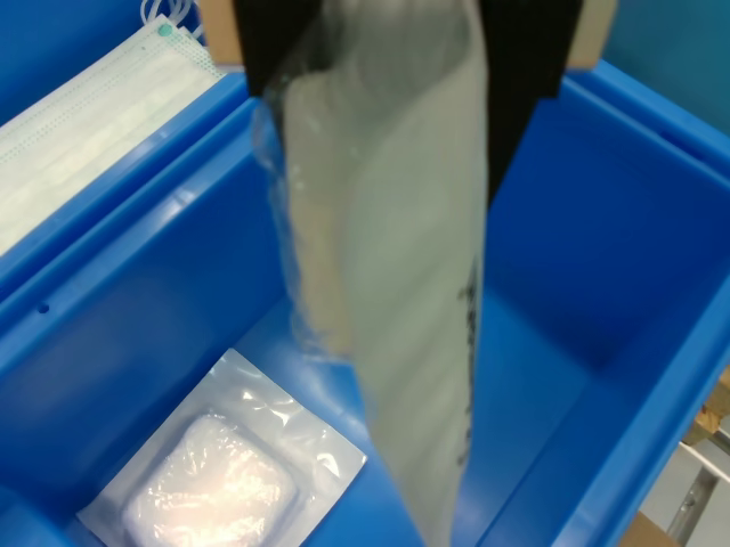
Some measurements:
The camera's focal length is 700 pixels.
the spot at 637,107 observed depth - 22.4 cm
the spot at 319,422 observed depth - 29.3 cm
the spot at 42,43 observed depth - 35.2 cm
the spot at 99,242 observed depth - 19.3 cm
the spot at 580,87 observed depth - 23.3 cm
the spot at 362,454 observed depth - 29.0 cm
